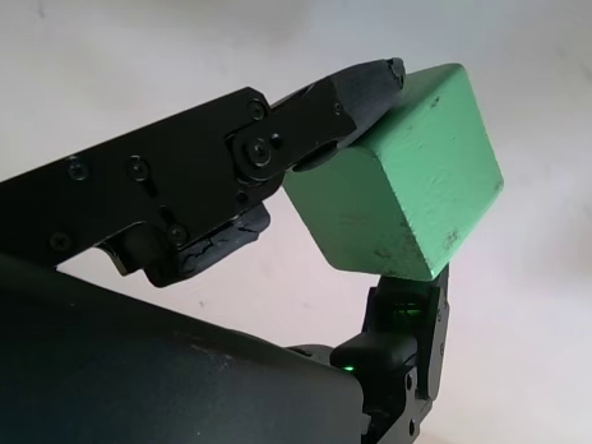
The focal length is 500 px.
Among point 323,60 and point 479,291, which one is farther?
point 479,291

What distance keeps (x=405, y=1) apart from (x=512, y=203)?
0.121 m

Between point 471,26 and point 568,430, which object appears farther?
point 568,430

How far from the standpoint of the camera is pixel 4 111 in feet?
1.168

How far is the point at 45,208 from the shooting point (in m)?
0.074

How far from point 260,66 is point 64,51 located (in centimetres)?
12.0

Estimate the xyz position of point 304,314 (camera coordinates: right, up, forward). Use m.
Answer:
(0.008, -0.084, 0.450)

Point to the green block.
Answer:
(399, 189)

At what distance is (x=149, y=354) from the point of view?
0.061m

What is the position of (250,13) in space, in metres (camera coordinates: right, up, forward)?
(-0.019, 0.091, 0.225)

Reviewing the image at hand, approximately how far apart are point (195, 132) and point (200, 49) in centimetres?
17.9

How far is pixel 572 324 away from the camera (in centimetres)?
32.3

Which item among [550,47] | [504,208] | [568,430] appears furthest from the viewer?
[568,430]

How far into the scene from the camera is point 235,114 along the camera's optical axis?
0.301 ft

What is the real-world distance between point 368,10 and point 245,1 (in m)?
0.054

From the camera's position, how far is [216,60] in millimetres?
253

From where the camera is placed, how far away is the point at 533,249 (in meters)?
0.280

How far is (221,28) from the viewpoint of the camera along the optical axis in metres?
0.237
